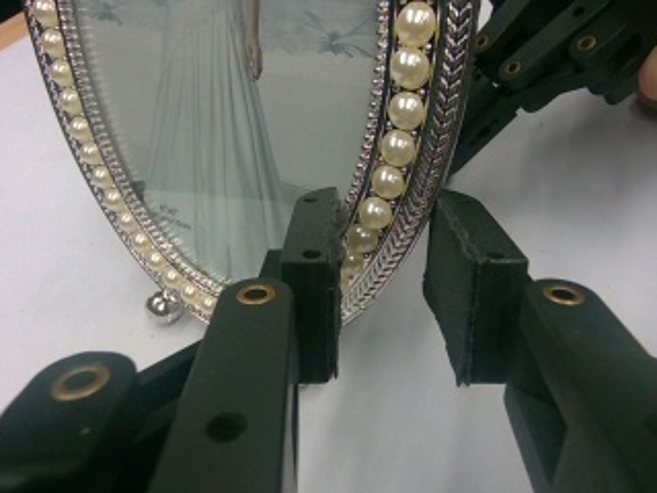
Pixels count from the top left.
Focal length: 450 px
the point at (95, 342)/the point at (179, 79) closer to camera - the point at (179, 79)
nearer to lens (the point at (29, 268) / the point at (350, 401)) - the point at (350, 401)
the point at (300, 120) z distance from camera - 116 mm
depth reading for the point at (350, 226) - 107 mm
